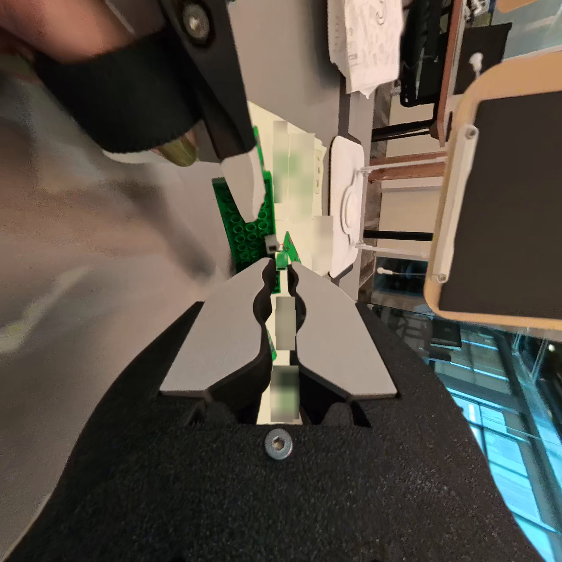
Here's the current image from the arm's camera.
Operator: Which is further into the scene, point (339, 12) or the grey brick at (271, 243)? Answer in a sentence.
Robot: Measured from the camera, the farther of point (339, 12) and the grey brick at (271, 243) is point (339, 12).
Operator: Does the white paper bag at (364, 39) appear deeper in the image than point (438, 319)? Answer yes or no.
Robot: No
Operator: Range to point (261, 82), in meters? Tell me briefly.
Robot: Looking through the camera, point (261, 82) is about 0.211 m away.
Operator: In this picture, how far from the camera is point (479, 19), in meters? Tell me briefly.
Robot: Point (479, 19) sits 2.665 m from the camera.
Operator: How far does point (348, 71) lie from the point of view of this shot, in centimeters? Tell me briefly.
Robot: The camera is separated from point (348, 71) by 27.1 cm.
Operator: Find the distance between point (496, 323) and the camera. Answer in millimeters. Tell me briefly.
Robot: The camera sees point (496, 323) at a depth of 368 mm.
